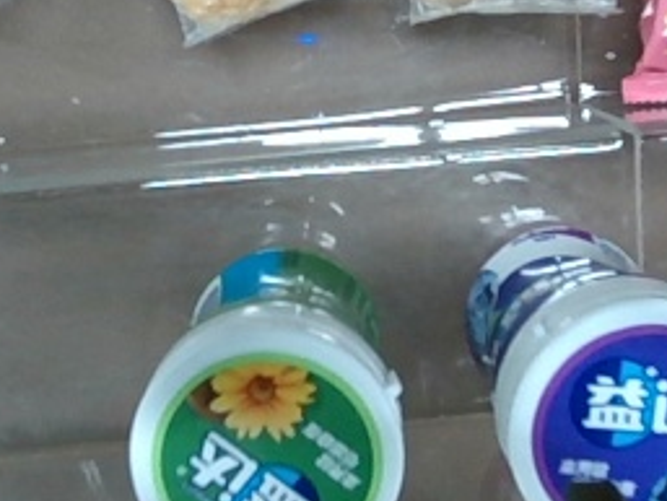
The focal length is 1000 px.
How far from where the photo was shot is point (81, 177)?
1.186ft

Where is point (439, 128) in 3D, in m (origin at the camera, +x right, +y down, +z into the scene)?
(0.038, -0.044, 0.358)

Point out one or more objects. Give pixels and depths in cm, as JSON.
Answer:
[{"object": "bottle", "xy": [273, 439], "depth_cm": 20.2}]

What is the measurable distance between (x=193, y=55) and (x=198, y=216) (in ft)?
0.191

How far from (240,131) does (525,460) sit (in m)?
0.191

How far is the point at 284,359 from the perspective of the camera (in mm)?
198

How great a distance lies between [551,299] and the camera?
217 mm

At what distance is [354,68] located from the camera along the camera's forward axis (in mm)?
355

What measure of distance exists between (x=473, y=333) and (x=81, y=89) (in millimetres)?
172

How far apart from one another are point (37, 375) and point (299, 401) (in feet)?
0.669

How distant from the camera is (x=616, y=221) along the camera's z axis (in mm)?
365

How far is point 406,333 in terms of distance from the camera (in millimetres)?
373

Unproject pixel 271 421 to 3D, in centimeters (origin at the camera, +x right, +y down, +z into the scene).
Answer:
(-1.2, 3.3, 20.1)

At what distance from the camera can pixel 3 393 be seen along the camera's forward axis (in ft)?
1.237

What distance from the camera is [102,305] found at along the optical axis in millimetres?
371

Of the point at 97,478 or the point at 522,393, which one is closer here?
the point at 522,393
